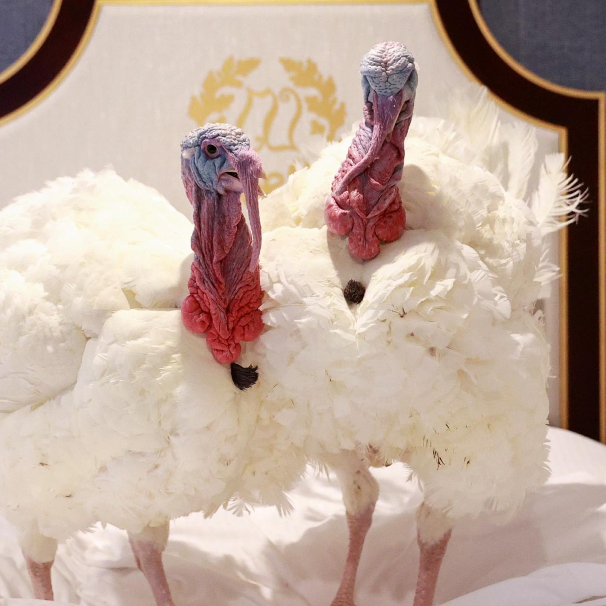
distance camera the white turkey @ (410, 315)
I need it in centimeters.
181.1 cm

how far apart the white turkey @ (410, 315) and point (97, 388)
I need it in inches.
17.2 in

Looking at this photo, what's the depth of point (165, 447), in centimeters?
185.4 cm

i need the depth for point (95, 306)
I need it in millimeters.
1875 mm

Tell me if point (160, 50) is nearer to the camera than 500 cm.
yes

